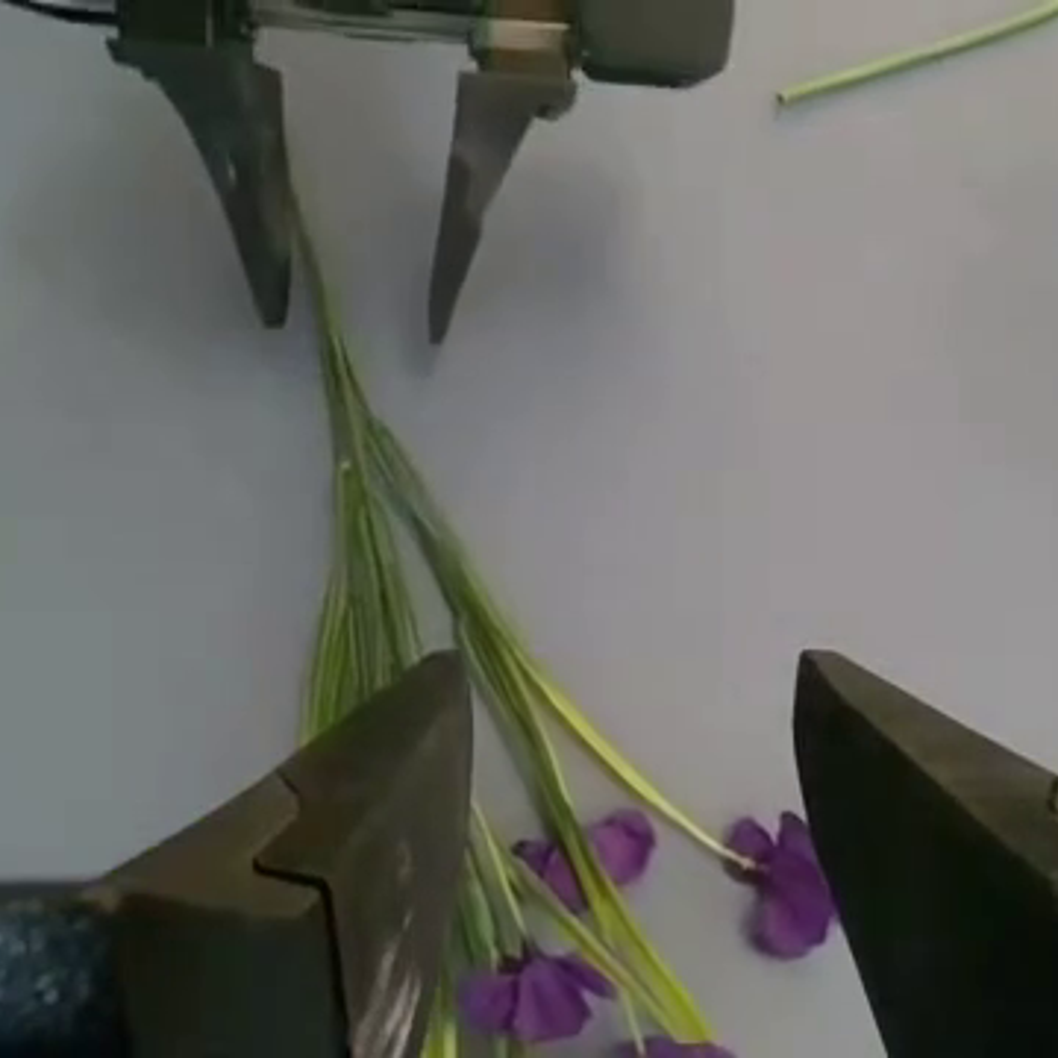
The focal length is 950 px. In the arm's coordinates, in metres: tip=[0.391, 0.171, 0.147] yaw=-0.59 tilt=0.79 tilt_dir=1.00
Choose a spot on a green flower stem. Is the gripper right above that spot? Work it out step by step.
Green flower stem: pixel (950, 48)
Spot straight below the gripper: (597, 846)
Error right in the image ≈ 0.134 m
Error up in the image ≈ 0.281 m
Image right, in the arm's axes = (cos(yaw), sin(yaw)) = (cos(-0.59), sin(-0.59)) = (0.831, -0.556)
Image up, in the arm's axes = (-sin(yaw), cos(yaw)) = (0.556, 0.831)
Move = error right × image right + error up × image up = 0.134 × (0.831, -0.556) + 0.281 × (0.556, 0.831) = (0.268, 0.159) m
New position = tip + move = (0.391, 0.171) + (0.268, 0.159) = (0.659, 0.330) m
Length of the move = √(0.268² + 0.159²) = 0.312 m
Lined up (within 0.02 m)? 0.312 ≥ 0.02, so no
